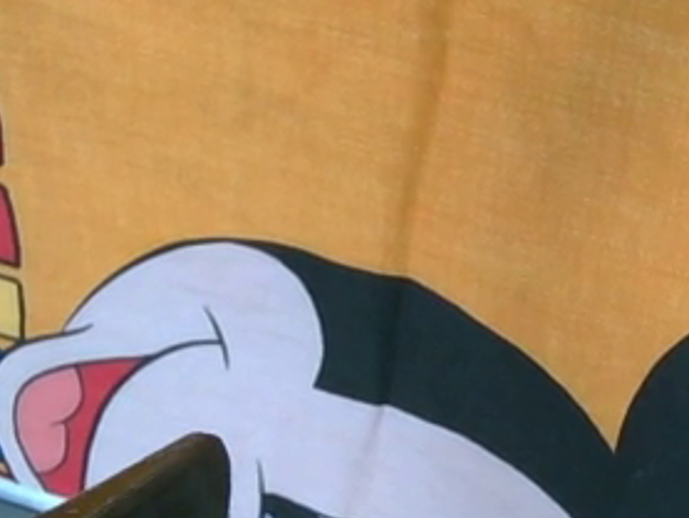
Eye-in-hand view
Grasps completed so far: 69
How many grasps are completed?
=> 69 grasps
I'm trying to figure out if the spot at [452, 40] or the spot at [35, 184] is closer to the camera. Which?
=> the spot at [452, 40]
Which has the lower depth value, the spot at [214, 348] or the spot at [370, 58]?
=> the spot at [370, 58]
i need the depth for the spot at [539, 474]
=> 13.1 inches
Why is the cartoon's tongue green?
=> The tongue isn't green; it is pink.
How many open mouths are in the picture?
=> There is one open mouth, on the cartoon face.
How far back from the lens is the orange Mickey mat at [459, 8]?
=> 10.8 inches
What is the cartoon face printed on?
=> The cartoon face is on an orange fabric.
